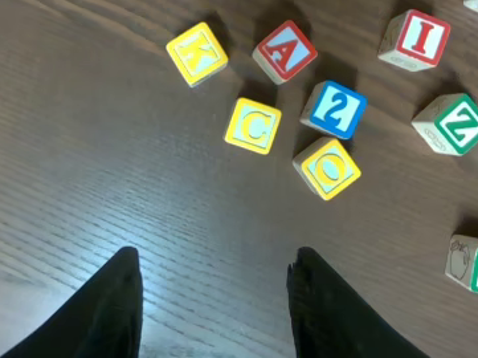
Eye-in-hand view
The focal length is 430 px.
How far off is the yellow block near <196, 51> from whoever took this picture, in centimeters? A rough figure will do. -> 27
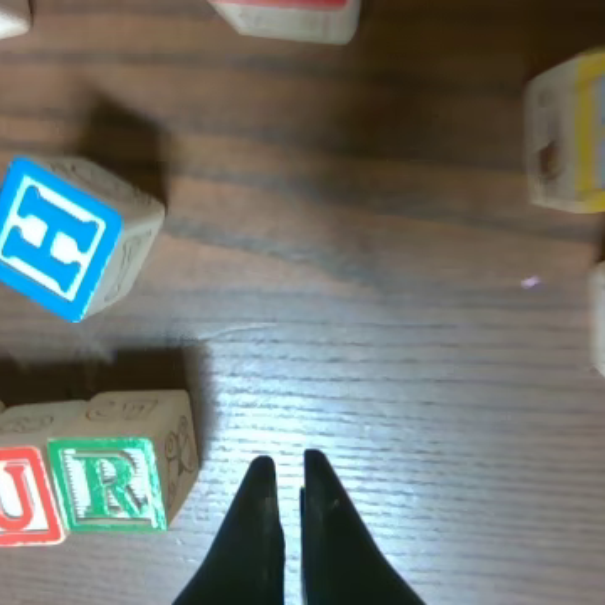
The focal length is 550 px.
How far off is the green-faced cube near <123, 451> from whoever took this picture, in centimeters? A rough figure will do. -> 14
